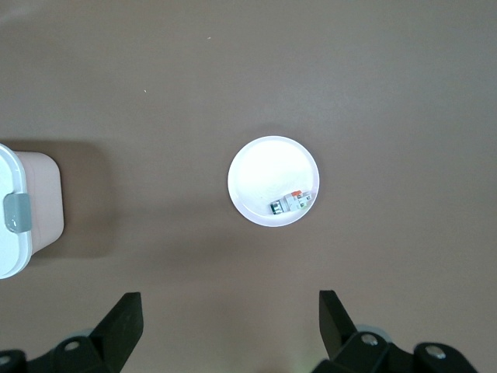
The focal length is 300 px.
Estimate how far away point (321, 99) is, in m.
0.601
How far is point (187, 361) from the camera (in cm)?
68.4
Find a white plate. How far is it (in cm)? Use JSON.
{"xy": [273, 166], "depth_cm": 61.8}
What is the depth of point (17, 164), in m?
0.489
